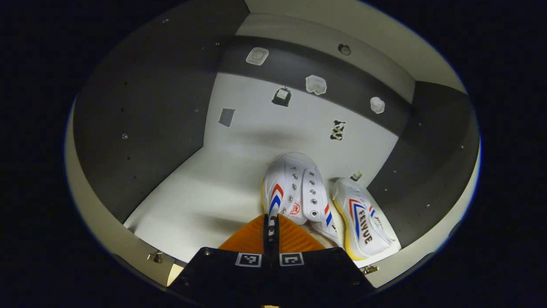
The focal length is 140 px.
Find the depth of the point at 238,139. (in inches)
12
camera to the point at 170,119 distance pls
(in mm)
152
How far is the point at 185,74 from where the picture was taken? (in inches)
5
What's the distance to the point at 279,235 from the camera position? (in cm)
9
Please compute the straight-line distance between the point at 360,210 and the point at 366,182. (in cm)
21
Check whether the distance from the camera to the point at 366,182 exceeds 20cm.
Yes.
